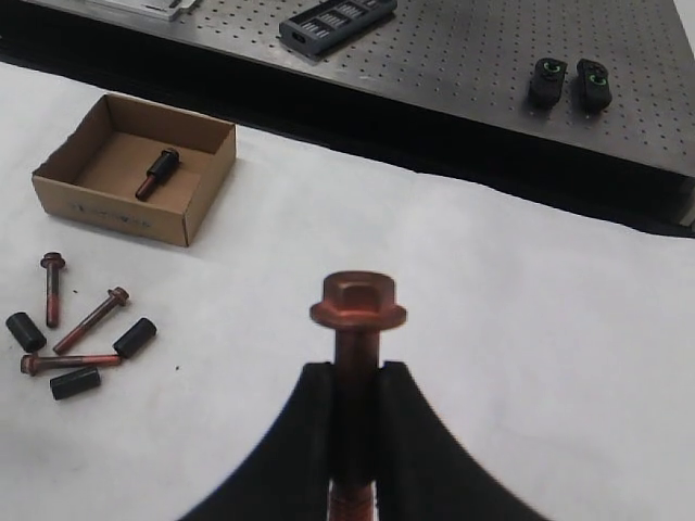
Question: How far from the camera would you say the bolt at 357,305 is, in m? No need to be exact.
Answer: 0.10 m

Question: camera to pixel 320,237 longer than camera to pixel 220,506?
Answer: yep

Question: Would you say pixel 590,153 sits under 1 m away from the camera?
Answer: yep

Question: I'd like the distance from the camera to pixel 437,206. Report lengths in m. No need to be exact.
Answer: 0.62 m

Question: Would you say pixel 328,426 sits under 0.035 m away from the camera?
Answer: nope

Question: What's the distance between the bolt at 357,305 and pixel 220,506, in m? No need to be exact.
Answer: 0.05 m

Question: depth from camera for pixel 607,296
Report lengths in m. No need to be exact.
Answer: 0.57 m

